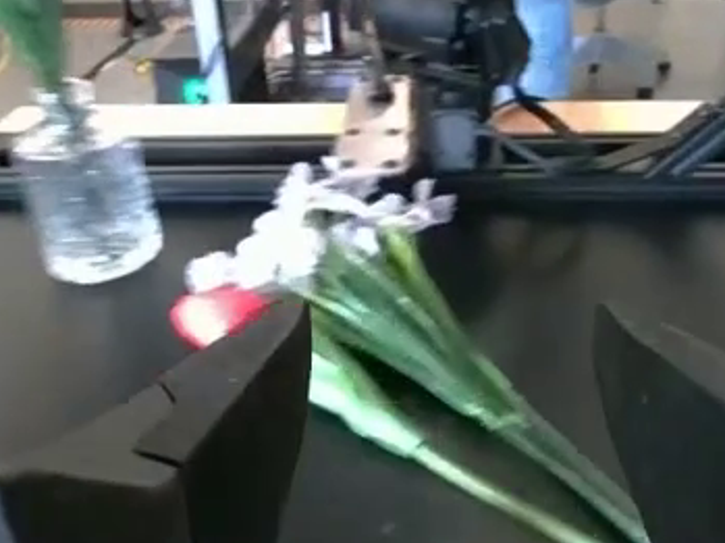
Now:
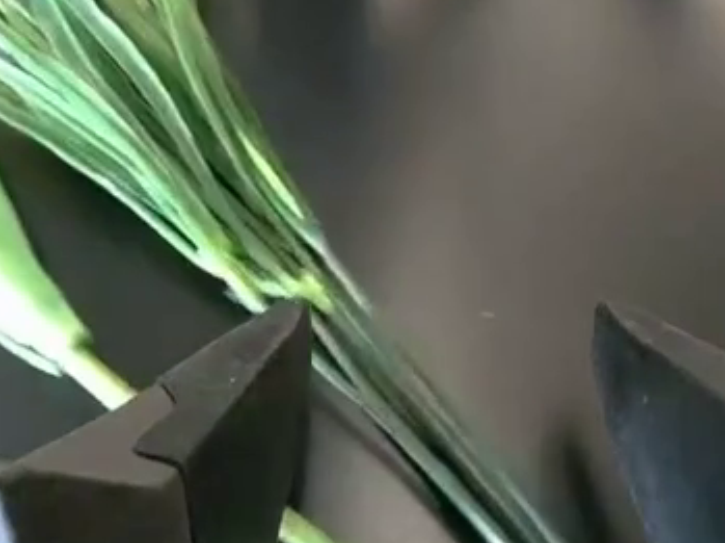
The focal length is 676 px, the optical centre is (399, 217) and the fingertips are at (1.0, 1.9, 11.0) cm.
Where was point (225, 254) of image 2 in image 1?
[474, 403]
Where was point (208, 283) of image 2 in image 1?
[474, 424]
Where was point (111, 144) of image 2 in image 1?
[398, 342]
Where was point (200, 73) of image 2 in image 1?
[437, 306]
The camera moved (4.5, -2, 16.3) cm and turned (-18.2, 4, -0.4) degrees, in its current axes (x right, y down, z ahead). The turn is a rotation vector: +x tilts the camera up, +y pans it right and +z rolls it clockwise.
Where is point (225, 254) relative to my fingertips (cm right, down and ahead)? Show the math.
Match in image 1: (474, 403)
Lens distortion: small
With the camera's turn undone = (474, 403) rotated by (18.2, -4, 0.4) degrees = (424, 184)
Shift in x = 424 - 225 = 199 px
Pixels from centre = 424 - 399 = 25 px
Depth = (focal length · move right - pixels from centre · move ahead) / shift = (676 · 4.5 - 25 · 16.3) / 199 = (3042 - 407.5) / 199 = 2634.5 / 199 = 13.2 cm
Right of the camera = (x - centre x) · depth / focal length = (225 - 399) · 13.2 / 676 = -3.4 cm
Down from the camera = (y - centre y) · depth / focal length = (254 - 217) · 13.2 / 676 = 0.7 cm
From the fingertips = (right, down, depth) - fingertips = (-3.4, 0.7, 13.2) - (1.0, 1.9, 11.0) = (-4.4, -1.2, 2.2) cm
Between the fingers? no
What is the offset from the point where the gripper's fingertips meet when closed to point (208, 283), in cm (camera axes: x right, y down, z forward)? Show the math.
Match in image 1: (474, 424)
Lens distortion: small
With the camera's turn undone = (474, 424) rotated by (18.2, -4, 0.4) degrees = (423, 203)
Shift in x = 423 - 208 = 215 px
Pixels from centre = 423 - 399 = 24 px
Depth = (focal length · move right - pixels from centre · move ahead) / shift = (676 · 4.5 - 24 · 16.3) / 215 = (3042 - 391.2) / 215 = 2650.8 / 215 = 12.3 cm
Right of the camera = (x - centre x) · depth / focal length = (208 - 399) · 12.3 / 676 = -3.5 cm
Down from the camera = (y - centre y) · depth / focal length = (283 - 217) · 12.3 / 676 = 1.2 cm
From the fingertips = (right, down, depth) - fingertips = (-3.5, 1.2, 12.3) - (1.0, 1.9, 11.0) = (-4.5, -0.7, 1.3) cm
Between the fingers? maybe
